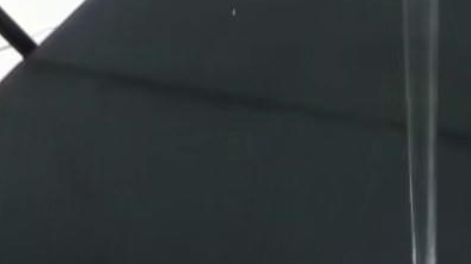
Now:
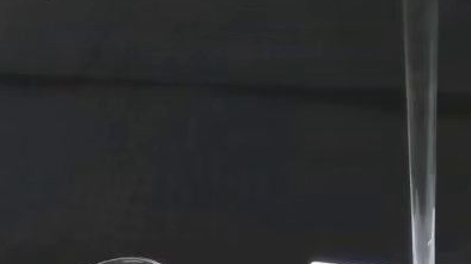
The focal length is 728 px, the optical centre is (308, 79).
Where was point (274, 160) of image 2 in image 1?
[459, 205]
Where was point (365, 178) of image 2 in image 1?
out of view
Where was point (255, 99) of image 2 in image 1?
[436, 141]
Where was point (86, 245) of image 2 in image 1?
[280, 263]
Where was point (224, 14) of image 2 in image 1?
[401, 52]
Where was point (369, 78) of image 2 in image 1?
out of view
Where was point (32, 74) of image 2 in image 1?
[221, 90]
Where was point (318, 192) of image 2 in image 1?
out of view
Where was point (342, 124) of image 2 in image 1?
out of view
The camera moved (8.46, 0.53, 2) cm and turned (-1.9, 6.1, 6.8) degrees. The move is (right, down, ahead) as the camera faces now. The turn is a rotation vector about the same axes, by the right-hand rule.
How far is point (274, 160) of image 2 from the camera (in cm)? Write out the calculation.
In image 1: (459, 205)
Lens distortion: small
With the camera's turn undone = (459, 205) rotated by (1.9, -6.1, -6.8) degrees = (391, 165)
Parallax in x = 391 - 274 = 117 px
Pixels from centre = 391 - 308 = 83 px
Depth = (focal length × move right - pixels from centre × move ahead) / parallax = (728 × 8.46 - 83 × 2) / 117 = (6158.88 - 166) / 117 = 5992.88 / 117 = 51.2 cm
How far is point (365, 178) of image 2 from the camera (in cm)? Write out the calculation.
In image 1: out of view, so can't triangulate
Depth by eye ≈ 49.5 cm
